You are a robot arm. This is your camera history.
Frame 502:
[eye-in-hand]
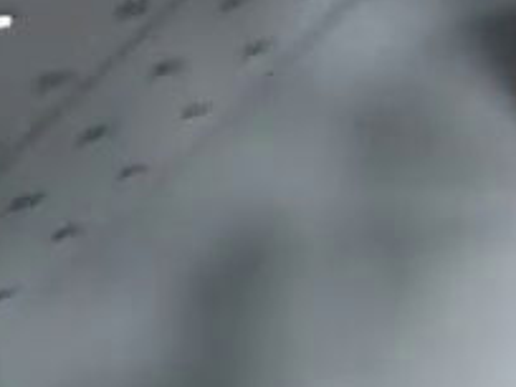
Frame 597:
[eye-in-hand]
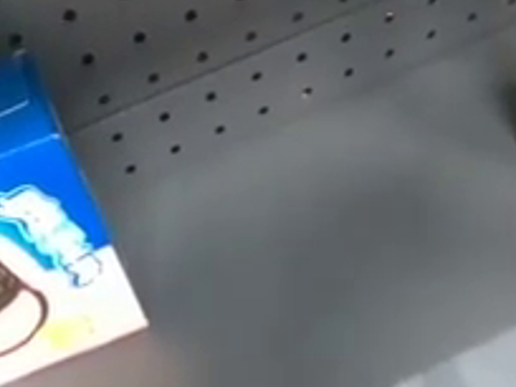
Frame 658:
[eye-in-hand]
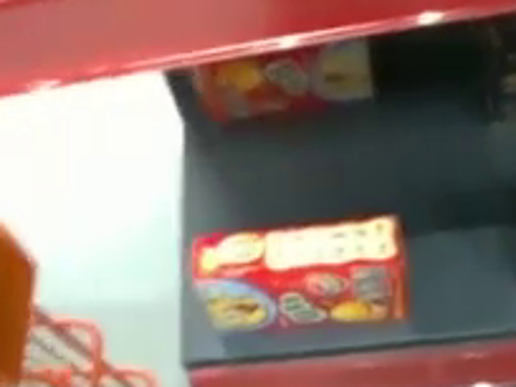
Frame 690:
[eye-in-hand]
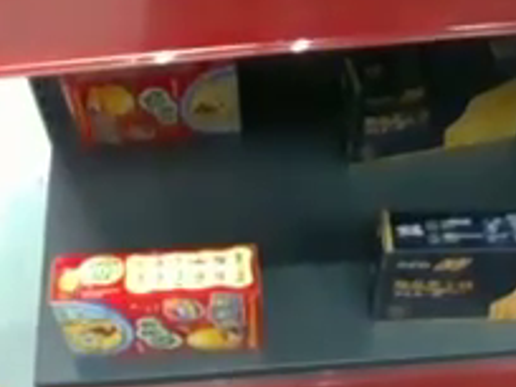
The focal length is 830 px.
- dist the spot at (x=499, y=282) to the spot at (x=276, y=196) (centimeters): 20.8
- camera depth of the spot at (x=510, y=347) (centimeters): 67.8
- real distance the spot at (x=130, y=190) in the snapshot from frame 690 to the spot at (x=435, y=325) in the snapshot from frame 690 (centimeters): 29.1
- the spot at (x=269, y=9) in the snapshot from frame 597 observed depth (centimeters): 38.4
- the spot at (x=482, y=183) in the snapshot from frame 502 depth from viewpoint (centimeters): 22.1
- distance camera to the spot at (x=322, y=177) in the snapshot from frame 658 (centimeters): 73.3
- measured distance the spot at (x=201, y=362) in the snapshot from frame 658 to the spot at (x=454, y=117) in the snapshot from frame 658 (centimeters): 31.1
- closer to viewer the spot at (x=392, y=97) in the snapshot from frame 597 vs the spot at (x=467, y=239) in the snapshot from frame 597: spot at (x=467, y=239) in the snapshot from frame 597
